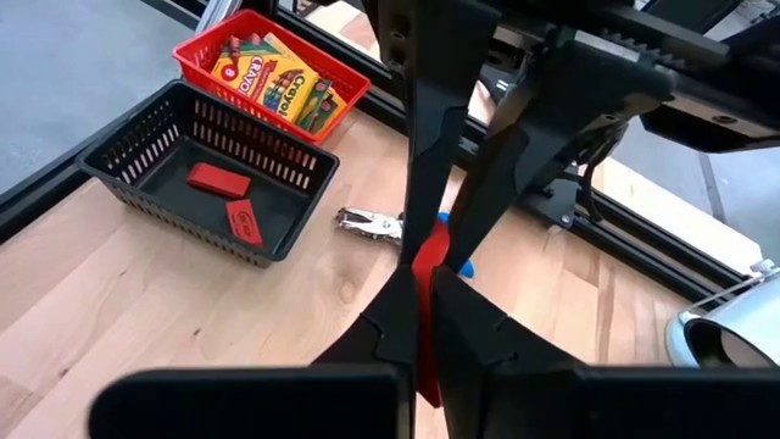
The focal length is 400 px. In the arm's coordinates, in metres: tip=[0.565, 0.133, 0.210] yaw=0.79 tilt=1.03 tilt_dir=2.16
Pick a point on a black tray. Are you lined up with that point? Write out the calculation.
Black tray: at (185, 129)
Where the gripper would land if lowered vertically: (301, 421)
Offset right in the image ≈ -0.139 m
Offset up in the image ≈ 0.230 m
Image right, in the arm's axes = (cos(yaw), sin(yaw)) = (cos(0.79), sin(0.79)) = (0.704, 0.710)
Image up, in the arm's axes = (-sin(yaw), cos(yaw)) = (-0.710, 0.704)
Move = offset right × image right + offset up × image up = -0.139 × (0.704, 0.710) + 0.230 × (-0.710, 0.704) = (-0.261, 0.063) m
New position = tip + move = (0.565, 0.133) + (-0.261, 0.063) = (0.304, 0.196) m
Length of the move = √((-0.261)² + 0.063²) = 0.268 m
Lined up (within 0.02 m)? 0.268 ≥ 0.02, so no
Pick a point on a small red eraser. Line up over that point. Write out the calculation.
Small red eraser: at (210, 177)
Where the gripper would land if lowered vertically: (301, 421)
Offset right in the image ≈ -0.106 m
Offset up in the image ≈ 0.185 m
Image right, in the arm's axes = (cos(yaw), sin(yaw)) = (cos(0.79), sin(0.79)) = (0.704, 0.710)
Image up, in the arm's axes = (-sin(yaw), cos(yaw)) = (-0.710, 0.704)
Move = offset right × image right + offset up × image up = -0.106 × (0.704, 0.710) + 0.185 × (-0.710, 0.704) = (-0.206, 0.055) m
New position = tip + move = (0.565, 0.133) + (-0.206, 0.055) = (0.359, 0.188) m
Length of the move = √((-0.206)² + 0.055²) = 0.213 m
Lined up already (within 0.02 m)? 0.213 ≥ 0.02, so no
